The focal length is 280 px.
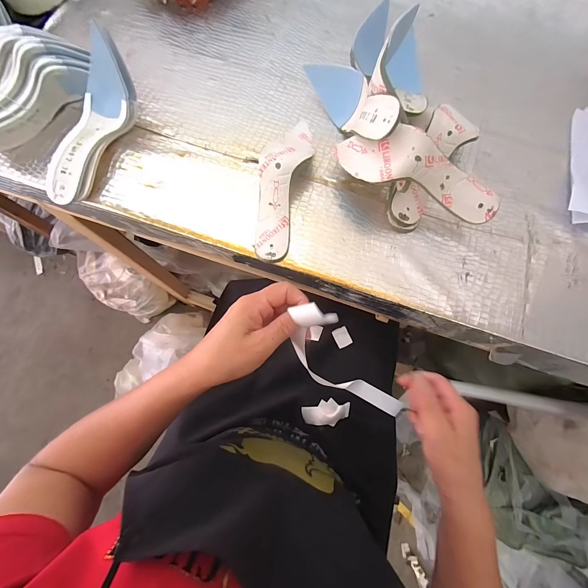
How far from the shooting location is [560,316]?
14.28 inches

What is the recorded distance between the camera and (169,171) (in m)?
0.423

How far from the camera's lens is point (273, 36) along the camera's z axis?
0.507 m

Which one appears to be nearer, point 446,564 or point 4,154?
point 446,564

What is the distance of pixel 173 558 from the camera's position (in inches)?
7.71

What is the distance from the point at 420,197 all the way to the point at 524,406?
2.028ft

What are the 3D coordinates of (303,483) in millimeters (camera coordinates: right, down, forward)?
(10, 205, 303)

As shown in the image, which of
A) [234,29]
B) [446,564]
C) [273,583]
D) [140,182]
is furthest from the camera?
[234,29]

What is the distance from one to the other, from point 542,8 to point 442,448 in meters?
0.812

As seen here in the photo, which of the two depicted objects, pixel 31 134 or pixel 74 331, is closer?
pixel 31 134

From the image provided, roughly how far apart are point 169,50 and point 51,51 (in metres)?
0.178

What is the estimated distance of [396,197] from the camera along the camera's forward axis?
388 mm

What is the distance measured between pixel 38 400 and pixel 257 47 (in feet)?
4.374

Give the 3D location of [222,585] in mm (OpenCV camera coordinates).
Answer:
(-50, 204, 196)

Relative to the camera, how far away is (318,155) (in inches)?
17.20

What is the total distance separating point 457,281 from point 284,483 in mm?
327

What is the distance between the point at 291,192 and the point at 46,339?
121.7 cm

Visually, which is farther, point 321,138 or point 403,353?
point 403,353

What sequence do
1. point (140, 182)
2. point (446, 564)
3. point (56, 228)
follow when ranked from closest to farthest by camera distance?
1. point (446, 564)
2. point (140, 182)
3. point (56, 228)

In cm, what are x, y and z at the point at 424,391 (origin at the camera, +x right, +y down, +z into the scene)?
(14.1, 10.5, 30.1)

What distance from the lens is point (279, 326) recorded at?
0.874 feet

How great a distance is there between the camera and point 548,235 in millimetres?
394

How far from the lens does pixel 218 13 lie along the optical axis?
20.78 inches
